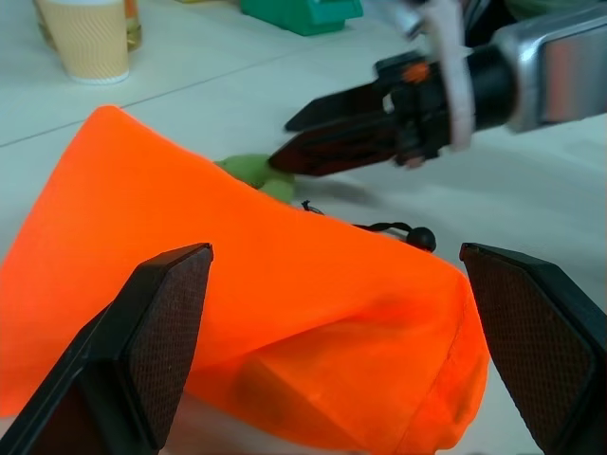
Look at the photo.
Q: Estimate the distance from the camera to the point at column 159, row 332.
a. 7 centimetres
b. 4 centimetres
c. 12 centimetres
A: a
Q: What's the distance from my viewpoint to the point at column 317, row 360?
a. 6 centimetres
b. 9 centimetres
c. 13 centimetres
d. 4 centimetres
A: c
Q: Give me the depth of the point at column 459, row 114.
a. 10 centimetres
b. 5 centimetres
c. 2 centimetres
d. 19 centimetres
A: d
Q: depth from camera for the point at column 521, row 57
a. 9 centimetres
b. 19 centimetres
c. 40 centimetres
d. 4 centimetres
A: b
